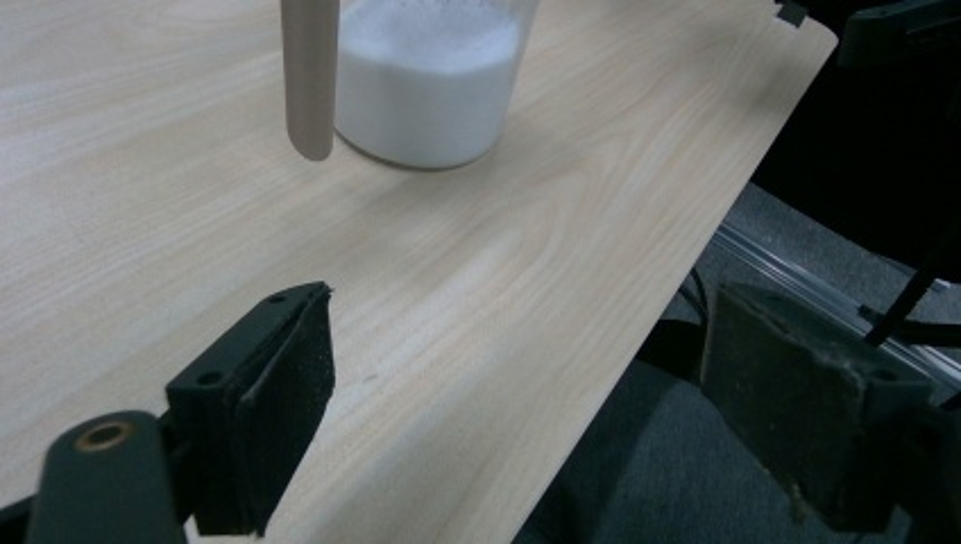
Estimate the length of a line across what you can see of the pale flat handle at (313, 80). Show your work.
Physical span ~ 1.6 cm
Opposite edges: (284, 80), (334, 80)
Apparent span = 334 - 284 = 50 px
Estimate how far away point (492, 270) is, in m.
0.18
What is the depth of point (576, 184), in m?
0.23
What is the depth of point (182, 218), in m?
0.17
